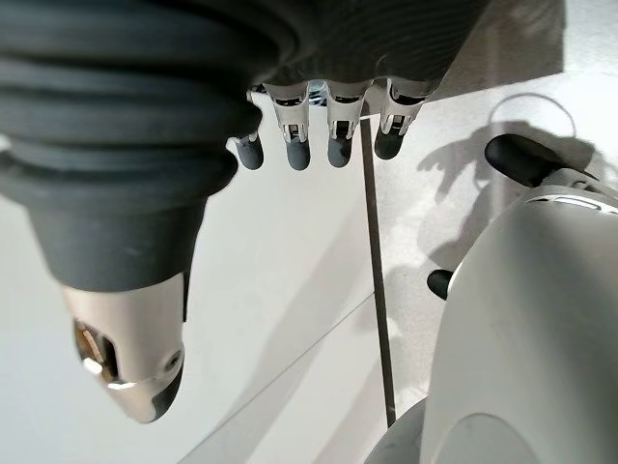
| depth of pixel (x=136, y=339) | 6.9 centimetres |
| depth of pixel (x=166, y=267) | 6.5 centimetres |
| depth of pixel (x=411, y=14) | 6.5 centimetres |
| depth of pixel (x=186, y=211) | 6.2 centimetres |
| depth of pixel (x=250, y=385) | 43.5 centimetres |
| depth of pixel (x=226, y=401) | 40.5 centimetres |
